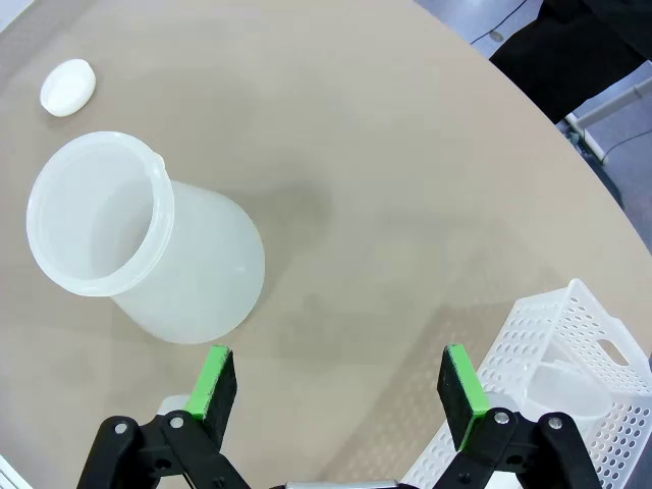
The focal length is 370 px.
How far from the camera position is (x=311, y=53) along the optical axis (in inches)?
11.31

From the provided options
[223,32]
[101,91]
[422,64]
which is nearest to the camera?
[101,91]

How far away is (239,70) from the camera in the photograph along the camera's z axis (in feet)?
0.90

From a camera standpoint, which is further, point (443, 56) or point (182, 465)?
point (443, 56)

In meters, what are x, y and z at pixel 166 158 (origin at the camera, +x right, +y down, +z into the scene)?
(-0.124, -0.069, 0.255)

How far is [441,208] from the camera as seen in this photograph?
0.29 meters

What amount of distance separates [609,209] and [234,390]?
0.42 m

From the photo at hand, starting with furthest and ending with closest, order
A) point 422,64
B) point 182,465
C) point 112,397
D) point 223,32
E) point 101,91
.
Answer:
point 422,64, point 223,32, point 101,91, point 112,397, point 182,465

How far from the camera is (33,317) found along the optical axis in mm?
220

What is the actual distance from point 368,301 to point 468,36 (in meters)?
1.54

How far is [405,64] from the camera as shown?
0.30 meters

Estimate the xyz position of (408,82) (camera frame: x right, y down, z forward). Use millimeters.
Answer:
(70, -148, 300)

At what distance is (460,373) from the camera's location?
0.365 ft

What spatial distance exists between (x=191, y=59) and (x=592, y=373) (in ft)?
1.61

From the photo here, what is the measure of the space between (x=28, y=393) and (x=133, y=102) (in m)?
0.26

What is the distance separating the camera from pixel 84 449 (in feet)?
0.70

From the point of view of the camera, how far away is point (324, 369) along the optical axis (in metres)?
0.26

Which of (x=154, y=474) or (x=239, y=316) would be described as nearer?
(x=154, y=474)

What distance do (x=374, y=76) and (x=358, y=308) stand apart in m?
0.20

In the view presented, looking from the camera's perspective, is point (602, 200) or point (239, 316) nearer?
point (239, 316)

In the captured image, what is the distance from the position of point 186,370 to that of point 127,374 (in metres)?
0.05

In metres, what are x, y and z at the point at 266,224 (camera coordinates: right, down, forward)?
(-0.046, -0.017, 0.264)

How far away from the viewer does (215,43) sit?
27.4cm
